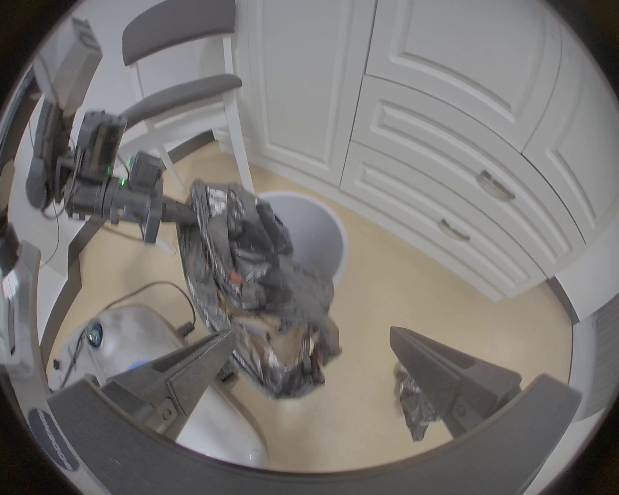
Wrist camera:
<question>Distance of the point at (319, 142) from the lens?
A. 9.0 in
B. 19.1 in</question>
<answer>B</answer>
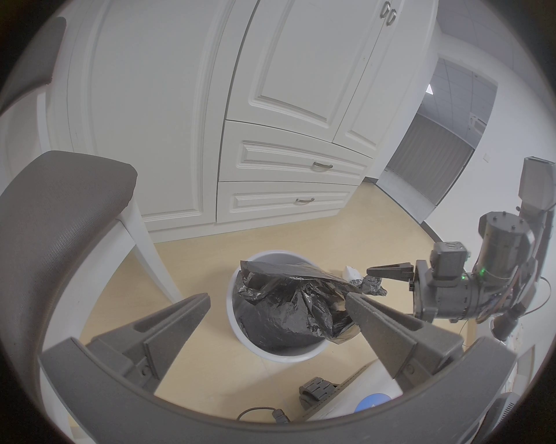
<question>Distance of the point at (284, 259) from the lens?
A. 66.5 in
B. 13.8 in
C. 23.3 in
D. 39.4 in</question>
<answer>B</answer>
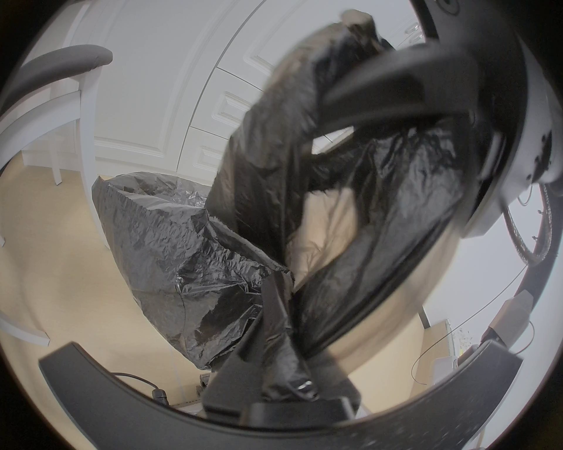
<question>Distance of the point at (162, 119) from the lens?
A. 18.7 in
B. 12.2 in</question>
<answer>B</answer>
